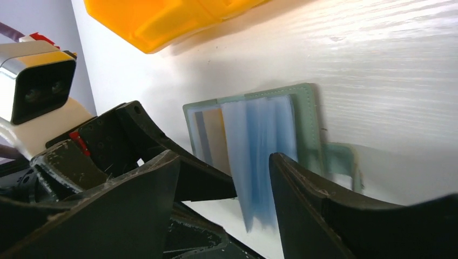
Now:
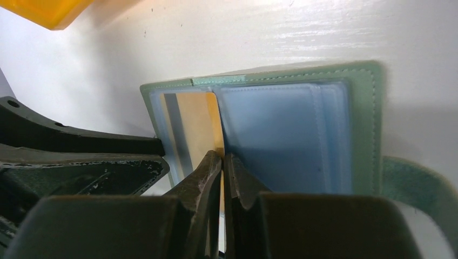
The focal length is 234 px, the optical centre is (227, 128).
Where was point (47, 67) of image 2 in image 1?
[126, 78]
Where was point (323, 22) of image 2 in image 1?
[327, 68]
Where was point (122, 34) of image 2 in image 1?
[191, 60]
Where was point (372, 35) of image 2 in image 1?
[356, 79]
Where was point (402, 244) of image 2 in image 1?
on the gripper
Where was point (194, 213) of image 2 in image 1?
on the gripper
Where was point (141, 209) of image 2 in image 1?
on the gripper
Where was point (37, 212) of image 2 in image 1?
on the gripper
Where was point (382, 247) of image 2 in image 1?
on the gripper
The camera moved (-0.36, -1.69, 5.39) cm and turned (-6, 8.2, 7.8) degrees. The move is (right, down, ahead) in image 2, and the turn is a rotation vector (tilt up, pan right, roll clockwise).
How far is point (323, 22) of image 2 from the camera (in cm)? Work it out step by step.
Same point in image 1: (327, 68)
Lens distortion: small
Without the rotation = (327, 68) rotated by (6, -8.2, -7.8) degrees = (282, 34)
Disparity in x = 282 - 323 = -41 px
Pixels from centre = 282 - 227 = 55 px
Depth = (focal length · move right - pixels from centre · move ahead) / disparity = (234 · (-0.36) - 55 · 5.39) / (-41) = (-84.24 - 296.45) / (-41) = -380.69 / (-41) = 9.3 cm
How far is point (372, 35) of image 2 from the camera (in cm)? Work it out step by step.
Same point in image 1: (356, 79)
Lens distortion: small
Without the rotation = (356, 79) rotated by (6, -8.2, -7.8) degrees = (309, 42)
Disparity in x = 309 - 372 = -63 px
Pixels from centre = 309 - 227 = 82 px
Depth = (focal length · move right - pixels from centre · move ahead) / disparity = (234 · (-0.36) - 82 · 5.39) / (-63) = (-84.24 - 441.98) / (-63) = -526.22 / (-63) = 8.4 cm
